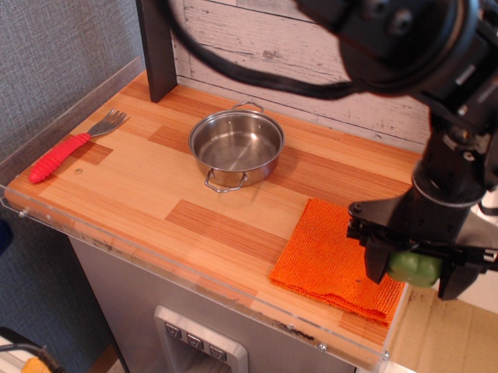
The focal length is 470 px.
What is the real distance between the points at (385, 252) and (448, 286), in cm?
5.1
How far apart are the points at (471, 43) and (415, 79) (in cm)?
3.4
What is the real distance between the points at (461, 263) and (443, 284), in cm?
4.1
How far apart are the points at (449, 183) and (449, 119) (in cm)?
7.0
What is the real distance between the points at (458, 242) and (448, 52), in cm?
17.1
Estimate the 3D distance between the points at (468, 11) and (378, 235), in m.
0.19
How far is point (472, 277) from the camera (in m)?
0.30
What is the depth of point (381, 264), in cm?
32.5
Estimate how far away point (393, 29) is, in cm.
14.8
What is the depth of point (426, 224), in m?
0.29
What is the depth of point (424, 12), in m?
0.15
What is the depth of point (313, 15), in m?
0.15
